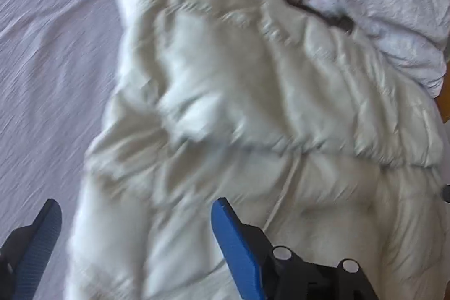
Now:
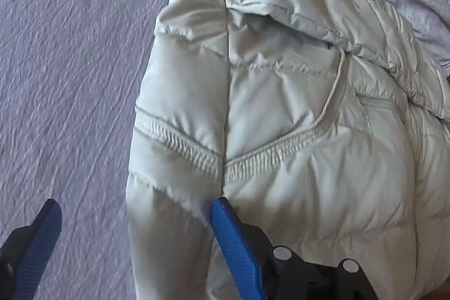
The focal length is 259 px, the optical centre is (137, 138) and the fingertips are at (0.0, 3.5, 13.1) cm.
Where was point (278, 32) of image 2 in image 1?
[222, 145]
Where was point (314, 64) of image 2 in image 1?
[254, 188]
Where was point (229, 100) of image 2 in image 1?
[146, 250]
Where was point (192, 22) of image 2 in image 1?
[122, 155]
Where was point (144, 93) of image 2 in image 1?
[72, 239]
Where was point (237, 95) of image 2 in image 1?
[156, 242]
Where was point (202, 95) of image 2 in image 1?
[120, 246]
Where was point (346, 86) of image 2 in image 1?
[292, 205]
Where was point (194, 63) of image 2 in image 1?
[116, 210]
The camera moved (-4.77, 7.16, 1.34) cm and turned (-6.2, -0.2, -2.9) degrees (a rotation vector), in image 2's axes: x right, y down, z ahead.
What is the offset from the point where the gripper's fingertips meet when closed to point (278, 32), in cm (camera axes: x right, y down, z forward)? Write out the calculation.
In image 1: (222, 145)
Lens distortion: too large to triangulate
Estimated depth ≈ 16.8 cm
Right of the camera ≈ 11.0 cm
Down from the camera ≈ -8.3 cm
Offset = (right, down, depth) - fingertips = (11.0, -8.3, 16.8) - (0.0, 3.5, 13.1) = (11.0, -11.8, 3.7) cm
Between the fingers? no
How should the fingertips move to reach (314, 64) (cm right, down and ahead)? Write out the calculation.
In image 1: (254, 188)
Lens distortion: too large to triangulate
Estimated depth ≈ 14.6 cm
Right of the camera ≈ 12.5 cm
Down from the camera ≈ -5.2 cm
Offset = (right, down, depth) - fingertips = (12.5, -5.2, 14.6) - (0.0, 3.5, 13.1) = (12.5, -8.7, 1.5) cm
Between the fingers? no
